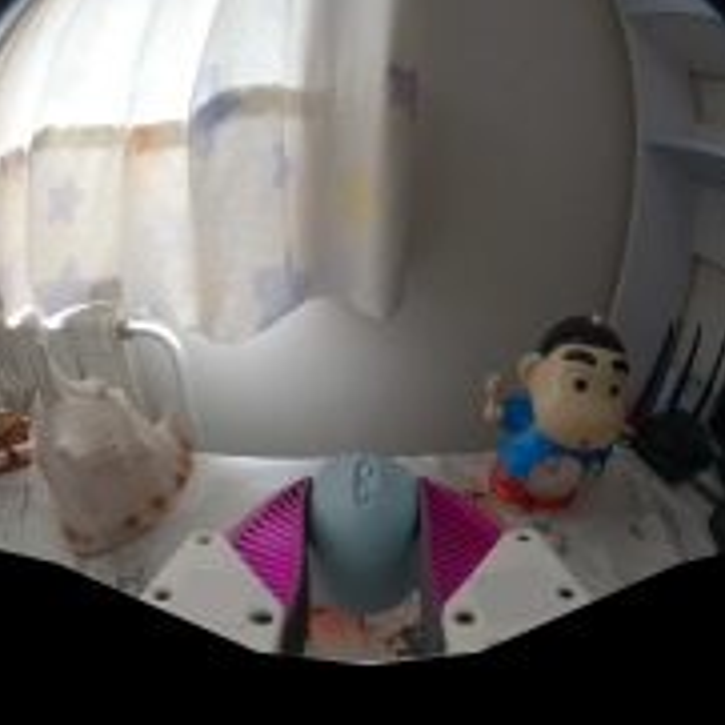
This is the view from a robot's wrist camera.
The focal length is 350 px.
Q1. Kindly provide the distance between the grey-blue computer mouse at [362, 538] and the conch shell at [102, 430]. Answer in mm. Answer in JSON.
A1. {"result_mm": 275}

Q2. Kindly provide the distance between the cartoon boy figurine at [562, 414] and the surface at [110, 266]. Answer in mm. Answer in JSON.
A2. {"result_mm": 695}

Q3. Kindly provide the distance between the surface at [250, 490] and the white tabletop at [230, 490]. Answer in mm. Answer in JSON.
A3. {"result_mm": 23}

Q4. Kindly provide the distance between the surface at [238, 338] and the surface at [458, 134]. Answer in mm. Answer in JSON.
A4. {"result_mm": 429}

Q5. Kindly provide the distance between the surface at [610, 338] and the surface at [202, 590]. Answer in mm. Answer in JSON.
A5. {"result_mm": 340}

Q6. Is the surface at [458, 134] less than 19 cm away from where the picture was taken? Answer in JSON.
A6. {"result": false}

